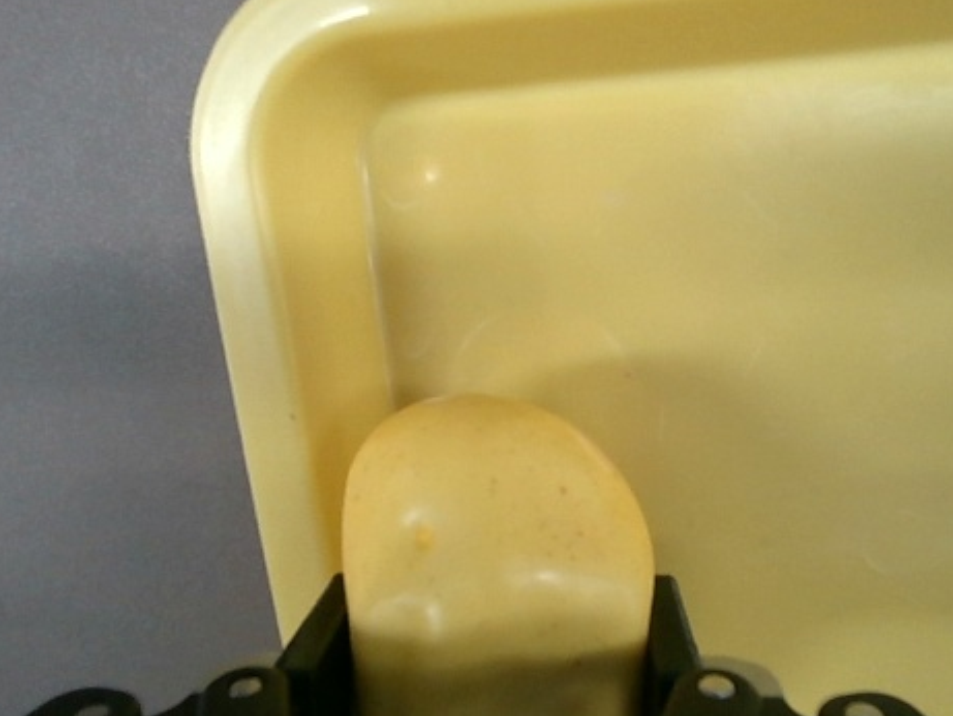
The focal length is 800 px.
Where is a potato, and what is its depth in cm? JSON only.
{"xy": [493, 568], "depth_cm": 12.1}
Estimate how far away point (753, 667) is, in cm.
12.3
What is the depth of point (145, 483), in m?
0.21
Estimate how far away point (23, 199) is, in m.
0.20
